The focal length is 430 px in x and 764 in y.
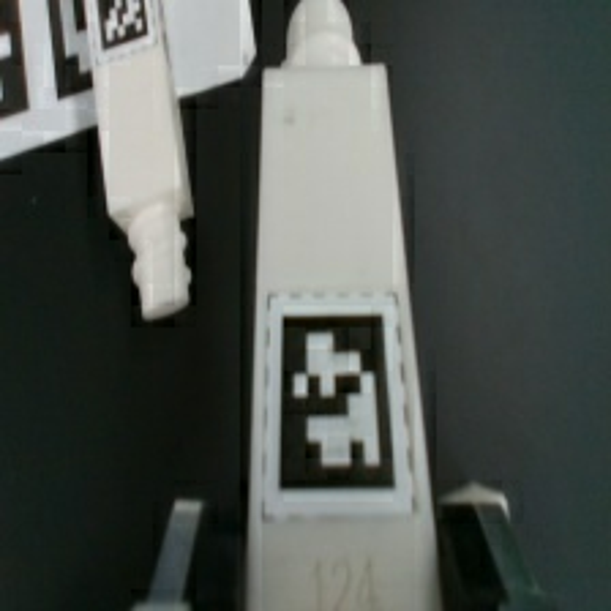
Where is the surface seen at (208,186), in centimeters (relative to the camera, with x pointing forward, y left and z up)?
(21.5, 5.0, 3.2)

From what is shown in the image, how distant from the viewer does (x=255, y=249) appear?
214 millimetres

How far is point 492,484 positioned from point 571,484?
4.2 centimetres

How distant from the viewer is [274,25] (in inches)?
8.84

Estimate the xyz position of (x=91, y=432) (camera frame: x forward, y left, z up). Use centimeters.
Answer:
(20.1, 10.1, -3.4)

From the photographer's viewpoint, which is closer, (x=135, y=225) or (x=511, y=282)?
(x=135, y=225)

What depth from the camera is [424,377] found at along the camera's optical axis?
0.22 meters

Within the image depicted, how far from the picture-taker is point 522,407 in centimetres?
22.1

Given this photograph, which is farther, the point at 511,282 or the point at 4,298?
the point at 511,282

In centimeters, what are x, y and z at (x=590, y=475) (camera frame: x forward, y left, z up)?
(22.1, -14.4, -5.1)

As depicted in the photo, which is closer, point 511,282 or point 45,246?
point 45,246

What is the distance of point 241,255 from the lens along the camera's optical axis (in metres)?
0.21

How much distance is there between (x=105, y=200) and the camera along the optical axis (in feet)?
0.69

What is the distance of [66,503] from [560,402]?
242 millimetres

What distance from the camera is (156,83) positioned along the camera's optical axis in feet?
0.61

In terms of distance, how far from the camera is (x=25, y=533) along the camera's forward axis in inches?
7.69

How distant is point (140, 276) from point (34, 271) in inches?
2.38

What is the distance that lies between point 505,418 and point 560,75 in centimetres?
11.1

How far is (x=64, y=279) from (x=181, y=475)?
0.08m

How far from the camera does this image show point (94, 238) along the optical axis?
0.680 ft

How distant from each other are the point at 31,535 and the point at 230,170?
131 millimetres
